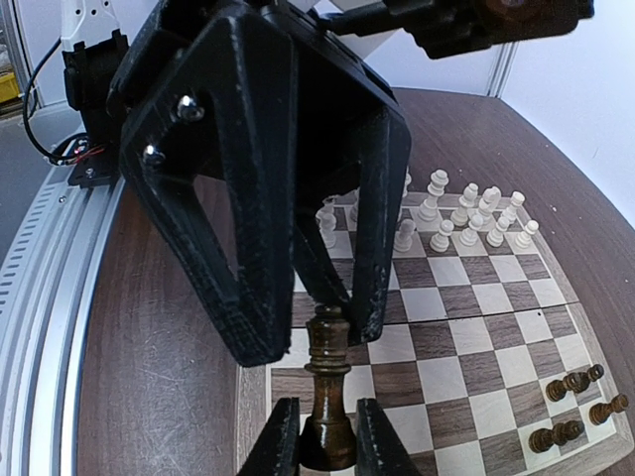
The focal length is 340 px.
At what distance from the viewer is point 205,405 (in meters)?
0.19

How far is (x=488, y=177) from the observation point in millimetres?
405

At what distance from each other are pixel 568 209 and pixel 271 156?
468 mm

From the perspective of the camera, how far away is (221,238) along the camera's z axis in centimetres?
29.4

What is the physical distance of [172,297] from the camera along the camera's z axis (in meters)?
0.24

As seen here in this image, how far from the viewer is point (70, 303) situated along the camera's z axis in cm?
22.5

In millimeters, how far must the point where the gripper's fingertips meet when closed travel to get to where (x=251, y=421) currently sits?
99

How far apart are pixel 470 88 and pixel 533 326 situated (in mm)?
647

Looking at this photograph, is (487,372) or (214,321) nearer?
(214,321)

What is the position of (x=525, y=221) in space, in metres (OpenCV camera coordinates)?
(0.213, -0.014, 0.310)

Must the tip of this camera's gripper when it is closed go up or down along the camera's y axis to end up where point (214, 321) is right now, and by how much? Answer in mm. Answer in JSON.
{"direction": "up", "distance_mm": 33}

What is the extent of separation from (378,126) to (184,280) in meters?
0.21

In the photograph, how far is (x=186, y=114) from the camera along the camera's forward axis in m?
0.07

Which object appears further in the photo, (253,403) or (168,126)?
(253,403)

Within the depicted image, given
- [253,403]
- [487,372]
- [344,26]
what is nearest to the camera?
[344,26]

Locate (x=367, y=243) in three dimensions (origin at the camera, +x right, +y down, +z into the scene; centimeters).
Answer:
(1.4, 0.3, 10.3)

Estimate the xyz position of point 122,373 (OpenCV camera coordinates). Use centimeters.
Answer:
(-14.2, 9.8, 19.6)

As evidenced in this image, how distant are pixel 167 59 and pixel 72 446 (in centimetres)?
23.9

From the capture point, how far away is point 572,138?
1.652 ft

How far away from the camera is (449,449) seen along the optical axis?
161 mm

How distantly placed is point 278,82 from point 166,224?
48 mm

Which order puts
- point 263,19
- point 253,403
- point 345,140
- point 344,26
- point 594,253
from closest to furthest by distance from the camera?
point 263,19 < point 344,26 < point 345,140 < point 253,403 < point 594,253

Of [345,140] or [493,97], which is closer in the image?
[345,140]

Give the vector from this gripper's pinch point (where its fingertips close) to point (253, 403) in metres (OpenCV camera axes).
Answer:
(-0.041, 0.042, 0.083)

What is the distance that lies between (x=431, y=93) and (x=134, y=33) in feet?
1.89

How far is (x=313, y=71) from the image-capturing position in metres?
0.09

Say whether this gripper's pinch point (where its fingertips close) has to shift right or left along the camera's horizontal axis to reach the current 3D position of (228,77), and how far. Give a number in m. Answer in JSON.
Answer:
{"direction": "left", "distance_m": 0.021}
